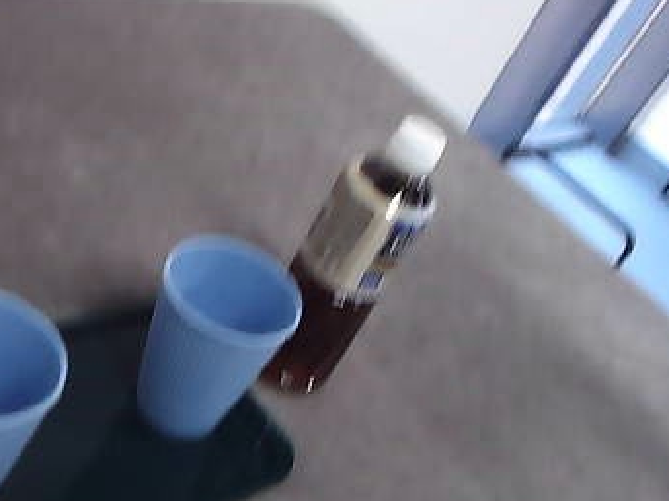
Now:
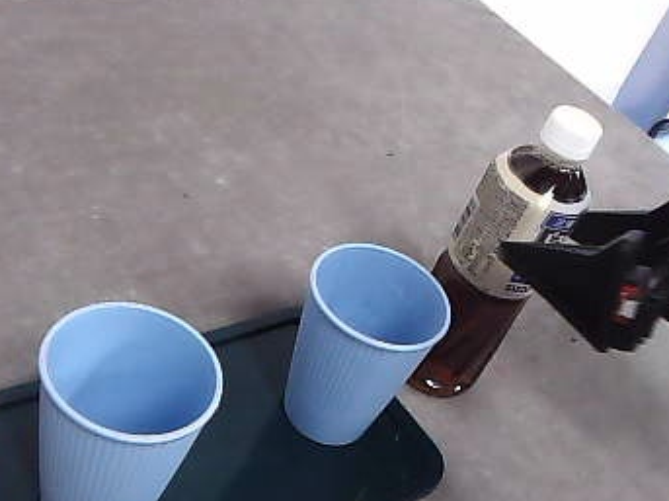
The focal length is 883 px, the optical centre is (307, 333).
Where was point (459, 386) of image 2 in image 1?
[311, 384]
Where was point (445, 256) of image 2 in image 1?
[300, 254]
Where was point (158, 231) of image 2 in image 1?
[10, 221]
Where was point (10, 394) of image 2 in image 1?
out of view
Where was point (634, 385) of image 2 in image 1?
[478, 385]
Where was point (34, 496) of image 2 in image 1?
out of view
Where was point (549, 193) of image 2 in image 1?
[396, 198]
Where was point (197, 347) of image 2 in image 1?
[42, 333]
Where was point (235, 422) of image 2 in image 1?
[82, 412]
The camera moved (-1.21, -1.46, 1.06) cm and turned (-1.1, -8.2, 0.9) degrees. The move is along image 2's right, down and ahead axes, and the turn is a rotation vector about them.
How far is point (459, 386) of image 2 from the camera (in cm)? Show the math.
Same point in image 1: (311, 384)
Lens distortion: small
Without the rotation = (311, 384) rotated by (1.1, 8.2, -0.9) degrees = (439, 366)
Disparity in x = 439 - 459 = -20 px
Pixels from centre = 439 - 307 = 132 px
Depth = (focal length · move right - pixels from centre · move ahead) / disparity = (883 · (-1.21) - 132 · 1.06) / (-20) = (-1068.43 - 139.92) / (-20) = -1208.35 / (-20) = 60.4 cm
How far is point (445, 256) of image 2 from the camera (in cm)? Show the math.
Same point in image 1: (300, 254)
Lens distortion: small
Without the rotation = (300, 254) rotated by (1.1, 8.2, -0.9) degrees = (426, 235)
Disparity in y = 235 - 256 = -21 px
Pixels from centre = 235 - 333 = -98 px
Depth = (focal length · move down - pixels from centre · move ahead) / disparity = (883 · (-1.46) - (-98) · 1.06) / (-21) = (-1289.18 - (-103.88)) / (-21) = -1185.3 / (-21) = 56.4 cm
